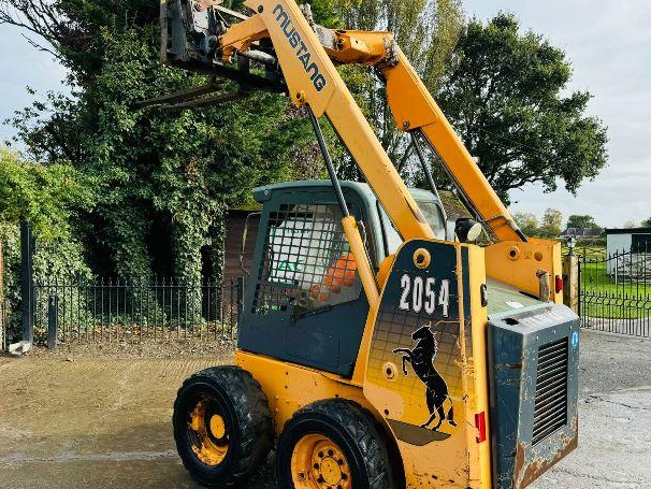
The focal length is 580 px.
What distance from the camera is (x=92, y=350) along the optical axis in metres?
10.2

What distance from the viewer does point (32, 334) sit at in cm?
1025

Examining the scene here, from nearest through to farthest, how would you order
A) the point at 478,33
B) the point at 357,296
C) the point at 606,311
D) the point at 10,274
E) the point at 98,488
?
1. the point at 357,296
2. the point at 98,488
3. the point at 10,274
4. the point at 606,311
5. the point at 478,33

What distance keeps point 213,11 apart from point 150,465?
12.9 ft

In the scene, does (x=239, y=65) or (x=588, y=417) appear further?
(x=588, y=417)

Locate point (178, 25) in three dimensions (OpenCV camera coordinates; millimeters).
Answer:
(-1215, -1824, 4888)

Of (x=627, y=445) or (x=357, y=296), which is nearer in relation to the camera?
(x=357, y=296)

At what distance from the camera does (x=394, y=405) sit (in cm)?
338

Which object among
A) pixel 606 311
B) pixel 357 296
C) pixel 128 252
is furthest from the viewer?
pixel 606 311

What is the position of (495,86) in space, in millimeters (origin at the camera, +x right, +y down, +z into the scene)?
(8707, -8071, 29048)

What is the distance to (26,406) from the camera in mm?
7001

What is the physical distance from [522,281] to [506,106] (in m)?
25.7

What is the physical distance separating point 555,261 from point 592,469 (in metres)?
1.94

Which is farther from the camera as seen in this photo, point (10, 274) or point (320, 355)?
point (10, 274)

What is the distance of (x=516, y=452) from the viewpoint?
10.5ft

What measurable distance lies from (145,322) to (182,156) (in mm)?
3640

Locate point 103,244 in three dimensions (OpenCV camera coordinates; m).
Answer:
(-4.76, 0.00, 12.71)

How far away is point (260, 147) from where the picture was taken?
13.6 metres

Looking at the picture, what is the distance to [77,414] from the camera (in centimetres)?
668

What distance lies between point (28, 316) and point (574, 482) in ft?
29.6

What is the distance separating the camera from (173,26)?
16.1 ft

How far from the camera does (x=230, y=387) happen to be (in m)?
4.19

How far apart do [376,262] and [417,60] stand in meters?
22.4
